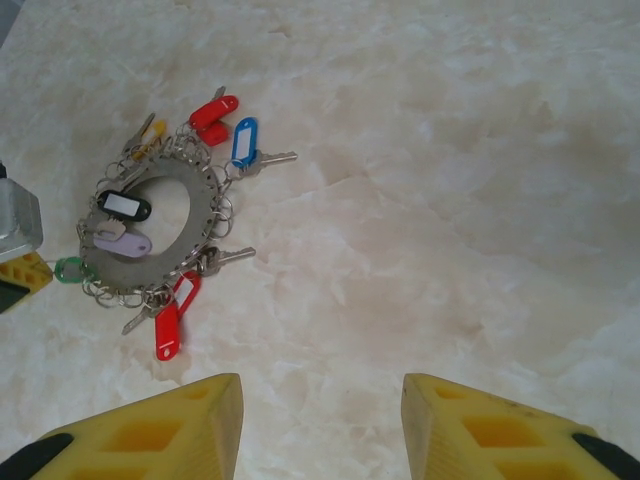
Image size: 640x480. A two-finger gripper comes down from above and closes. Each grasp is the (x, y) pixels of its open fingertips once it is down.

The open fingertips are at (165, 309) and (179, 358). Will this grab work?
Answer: No

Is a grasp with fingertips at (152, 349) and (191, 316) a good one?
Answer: Yes

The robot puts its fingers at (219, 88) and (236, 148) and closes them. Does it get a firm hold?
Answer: Yes

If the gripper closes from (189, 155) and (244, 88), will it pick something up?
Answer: No

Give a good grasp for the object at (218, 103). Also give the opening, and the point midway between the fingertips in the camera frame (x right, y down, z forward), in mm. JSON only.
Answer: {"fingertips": [[190, 110], [245, 135]], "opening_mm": 78, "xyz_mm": [-94, -111, 356]}

